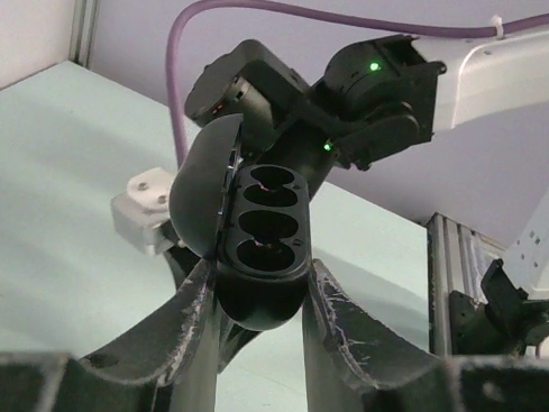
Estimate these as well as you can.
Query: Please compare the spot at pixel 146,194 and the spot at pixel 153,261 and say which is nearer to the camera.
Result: the spot at pixel 146,194
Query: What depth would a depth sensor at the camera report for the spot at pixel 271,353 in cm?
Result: 53.2 centimeters
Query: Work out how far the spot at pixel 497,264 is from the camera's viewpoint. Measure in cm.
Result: 58.4 centimeters
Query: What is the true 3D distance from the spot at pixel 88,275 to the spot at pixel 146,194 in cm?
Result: 27.3 centimeters
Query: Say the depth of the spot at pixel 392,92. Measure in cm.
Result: 32.4 centimeters
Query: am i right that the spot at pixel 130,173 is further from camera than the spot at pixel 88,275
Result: yes
